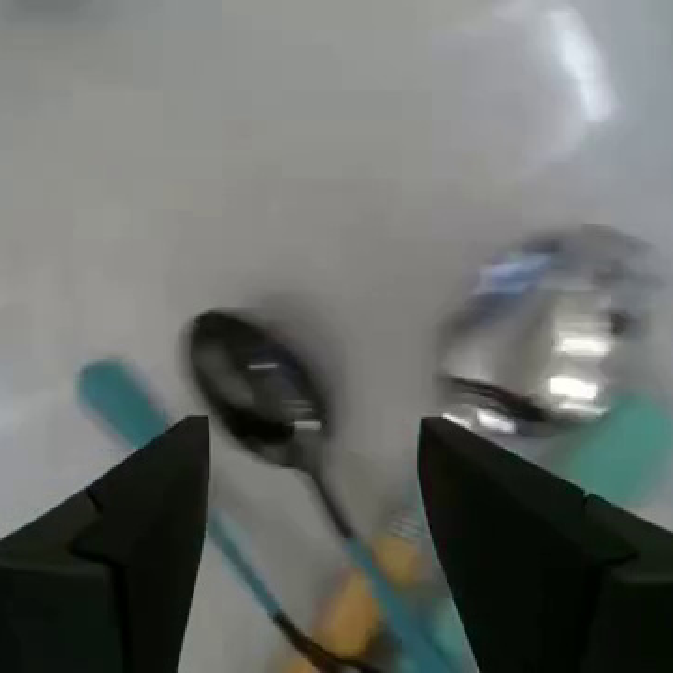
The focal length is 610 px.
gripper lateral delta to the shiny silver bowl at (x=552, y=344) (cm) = 7.1 right
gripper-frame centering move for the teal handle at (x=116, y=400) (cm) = 6.0 left, 3.8 down
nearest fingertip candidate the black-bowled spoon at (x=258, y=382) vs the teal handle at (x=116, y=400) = black-bowled spoon
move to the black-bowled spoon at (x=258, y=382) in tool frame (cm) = 1.1 left, 2.5 down, 7.9 forward
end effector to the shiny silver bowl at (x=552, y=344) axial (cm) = 6.1
